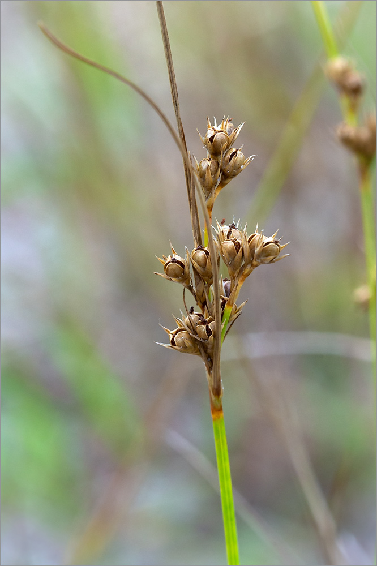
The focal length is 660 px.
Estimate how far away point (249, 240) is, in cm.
8.0
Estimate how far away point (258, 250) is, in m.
0.08
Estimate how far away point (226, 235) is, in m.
0.08
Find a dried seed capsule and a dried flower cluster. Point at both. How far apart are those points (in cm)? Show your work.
Dried seed capsule: at (219, 137), depth ≈ 8.0 cm
Dried flower cluster: at (226, 249), depth ≈ 8.0 cm
Offset across the image ≈ 1.4 cm
Depth offset = 8.0 − 8.0 = 0.0 cm
Straight-line distance = √(offset across the image² + depth offset²) = √(1.4² + 0.0²) = 1.4 cm
